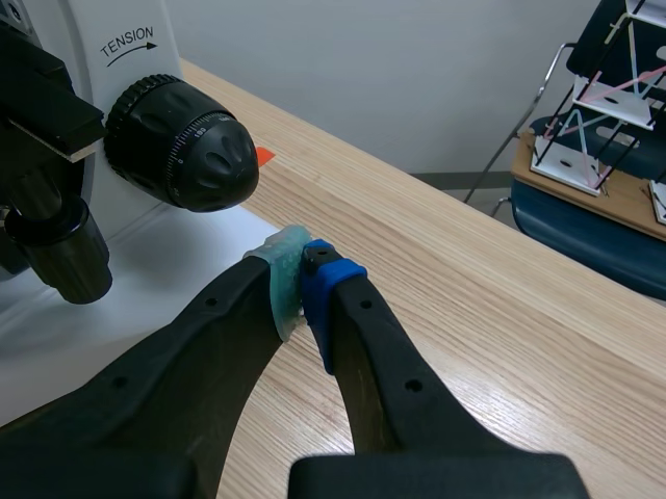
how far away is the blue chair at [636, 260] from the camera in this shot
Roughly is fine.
807 mm
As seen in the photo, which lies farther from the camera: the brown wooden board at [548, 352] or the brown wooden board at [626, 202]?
the brown wooden board at [626, 202]
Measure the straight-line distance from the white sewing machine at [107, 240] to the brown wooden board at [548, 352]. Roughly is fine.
298 mm
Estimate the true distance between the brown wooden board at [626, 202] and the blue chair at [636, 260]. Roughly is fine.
151 mm
